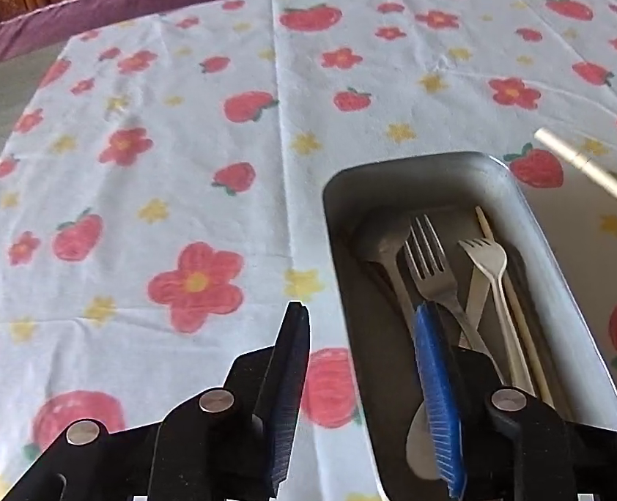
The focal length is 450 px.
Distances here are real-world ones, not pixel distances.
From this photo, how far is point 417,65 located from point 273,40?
177mm

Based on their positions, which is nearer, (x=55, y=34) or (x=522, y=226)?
(x=522, y=226)

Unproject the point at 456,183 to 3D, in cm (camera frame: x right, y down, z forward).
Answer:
(10.0, -4.5, 29.1)

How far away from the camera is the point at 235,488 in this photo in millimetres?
72

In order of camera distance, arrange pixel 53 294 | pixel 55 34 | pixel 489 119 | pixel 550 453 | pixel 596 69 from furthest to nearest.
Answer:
pixel 55 34 > pixel 596 69 > pixel 489 119 > pixel 53 294 > pixel 550 453

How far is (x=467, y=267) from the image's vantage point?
0.284 m

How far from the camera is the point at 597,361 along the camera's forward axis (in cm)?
18.6

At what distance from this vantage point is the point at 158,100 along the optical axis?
441 millimetres

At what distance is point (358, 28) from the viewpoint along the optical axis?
49.1cm

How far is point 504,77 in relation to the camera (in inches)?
16.10

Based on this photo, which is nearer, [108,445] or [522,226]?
[108,445]

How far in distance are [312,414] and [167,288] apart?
5.27 inches

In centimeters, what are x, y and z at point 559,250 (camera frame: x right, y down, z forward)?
(17.7, 0.3, 28.5)

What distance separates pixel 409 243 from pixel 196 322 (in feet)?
0.486

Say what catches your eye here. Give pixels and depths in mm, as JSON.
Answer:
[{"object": "metal tray", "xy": [543, 287], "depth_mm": 237}]

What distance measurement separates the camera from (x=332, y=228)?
27.8cm

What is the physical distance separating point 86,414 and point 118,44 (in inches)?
19.66

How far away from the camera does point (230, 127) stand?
1.307 feet
